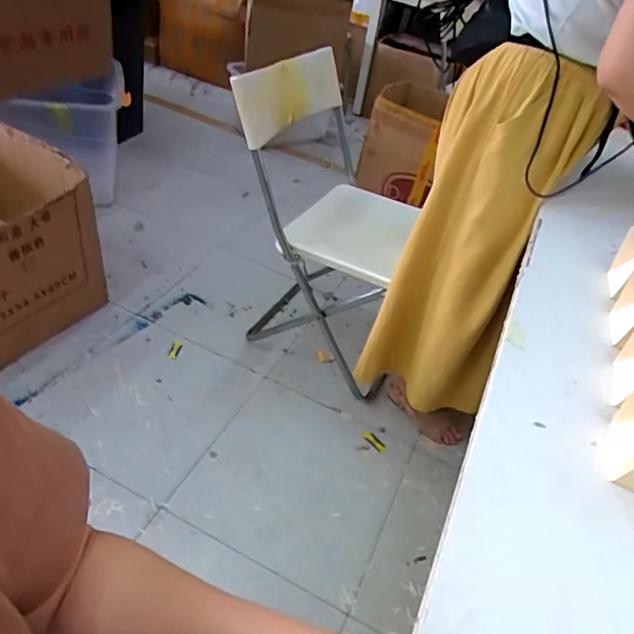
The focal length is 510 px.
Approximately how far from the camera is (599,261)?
0.757m

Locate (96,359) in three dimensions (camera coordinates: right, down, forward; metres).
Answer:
(-0.569, 0.110, 1.334)

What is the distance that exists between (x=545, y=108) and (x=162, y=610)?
2.789ft

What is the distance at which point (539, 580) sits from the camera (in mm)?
388

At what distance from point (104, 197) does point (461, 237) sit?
1.275 meters

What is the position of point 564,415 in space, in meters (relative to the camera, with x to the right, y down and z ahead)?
(0.255, 0.102, 0.520)

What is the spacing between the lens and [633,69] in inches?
27.99

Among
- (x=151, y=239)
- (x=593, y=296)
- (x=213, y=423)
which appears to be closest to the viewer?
(x=593, y=296)

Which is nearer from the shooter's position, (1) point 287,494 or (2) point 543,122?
(2) point 543,122

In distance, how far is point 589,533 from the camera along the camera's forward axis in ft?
1.392

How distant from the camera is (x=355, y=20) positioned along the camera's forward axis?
2480mm

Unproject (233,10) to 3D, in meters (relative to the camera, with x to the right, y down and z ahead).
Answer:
(-0.381, -1.408, 2.331)

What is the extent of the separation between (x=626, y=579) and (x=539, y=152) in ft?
2.235

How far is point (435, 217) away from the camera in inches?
39.09

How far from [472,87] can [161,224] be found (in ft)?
3.998

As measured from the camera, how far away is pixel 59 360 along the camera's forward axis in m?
1.287

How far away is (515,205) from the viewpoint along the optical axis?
88.8 cm

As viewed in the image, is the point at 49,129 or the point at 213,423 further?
the point at 49,129

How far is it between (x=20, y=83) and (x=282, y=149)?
3.283 feet

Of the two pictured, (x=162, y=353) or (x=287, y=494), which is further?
(x=162, y=353)

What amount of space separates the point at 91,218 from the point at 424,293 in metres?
0.845

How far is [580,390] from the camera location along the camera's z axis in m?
0.551

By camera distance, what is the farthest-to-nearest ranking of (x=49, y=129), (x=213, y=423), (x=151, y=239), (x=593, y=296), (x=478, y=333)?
(x=151, y=239), (x=49, y=129), (x=213, y=423), (x=478, y=333), (x=593, y=296)
